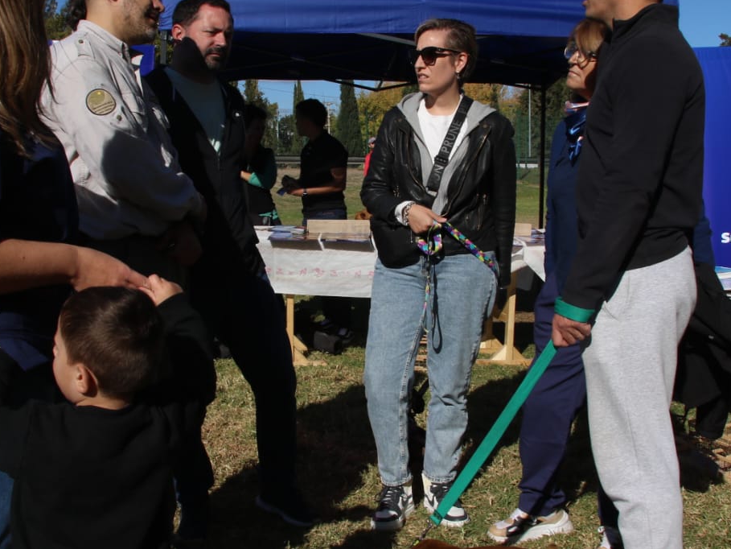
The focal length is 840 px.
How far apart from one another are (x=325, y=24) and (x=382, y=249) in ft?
12.1

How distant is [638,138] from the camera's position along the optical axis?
224 cm

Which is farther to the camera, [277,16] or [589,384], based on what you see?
[277,16]

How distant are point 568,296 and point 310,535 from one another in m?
1.69

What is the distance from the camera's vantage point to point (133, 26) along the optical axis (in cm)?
260

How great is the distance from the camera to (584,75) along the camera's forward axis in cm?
334

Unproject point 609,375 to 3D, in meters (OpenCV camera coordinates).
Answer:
(0.70, 0.29, 2.44)

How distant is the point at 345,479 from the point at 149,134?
2.24m

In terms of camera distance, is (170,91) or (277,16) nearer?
(170,91)

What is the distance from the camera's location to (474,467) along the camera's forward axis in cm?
268

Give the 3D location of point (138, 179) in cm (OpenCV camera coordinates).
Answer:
(-63, -26, 233)

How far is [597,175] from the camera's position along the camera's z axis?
94.3 inches

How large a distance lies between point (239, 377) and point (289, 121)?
1874 inches

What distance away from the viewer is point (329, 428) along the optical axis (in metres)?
4.87

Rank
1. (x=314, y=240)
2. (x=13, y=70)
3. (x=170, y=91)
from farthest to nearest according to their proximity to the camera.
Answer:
1. (x=314, y=240)
2. (x=170, y=91)
3. (x=13, y=70)

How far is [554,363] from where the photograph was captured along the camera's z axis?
357 cm

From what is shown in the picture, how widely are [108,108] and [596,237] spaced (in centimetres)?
137

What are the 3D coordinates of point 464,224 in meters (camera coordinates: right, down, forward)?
(0.40, -0.20, 3.43)

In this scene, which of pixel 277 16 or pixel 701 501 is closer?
pixel 701 501

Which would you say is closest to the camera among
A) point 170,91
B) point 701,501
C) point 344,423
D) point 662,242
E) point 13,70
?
point 13,70

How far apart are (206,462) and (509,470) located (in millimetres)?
1706

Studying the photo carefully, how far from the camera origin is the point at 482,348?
7.03m

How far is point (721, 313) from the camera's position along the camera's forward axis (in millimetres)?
2713
